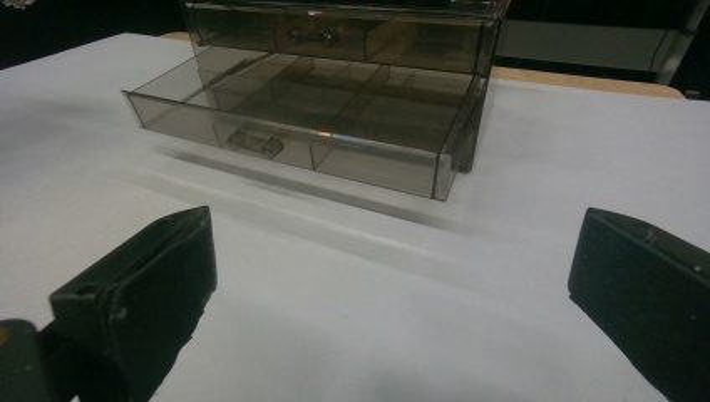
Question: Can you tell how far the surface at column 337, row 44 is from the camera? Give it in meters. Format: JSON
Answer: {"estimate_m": 0.245}

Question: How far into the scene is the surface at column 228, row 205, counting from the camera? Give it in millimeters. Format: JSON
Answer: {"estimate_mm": 247}

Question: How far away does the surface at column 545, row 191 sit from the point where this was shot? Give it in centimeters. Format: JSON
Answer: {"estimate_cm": 24.8}

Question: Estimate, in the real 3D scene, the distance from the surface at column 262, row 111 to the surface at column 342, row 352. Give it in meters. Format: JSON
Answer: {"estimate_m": 0.196}

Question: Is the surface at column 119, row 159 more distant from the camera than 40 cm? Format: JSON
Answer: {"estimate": false}

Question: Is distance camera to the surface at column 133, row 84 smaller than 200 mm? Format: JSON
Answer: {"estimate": false}

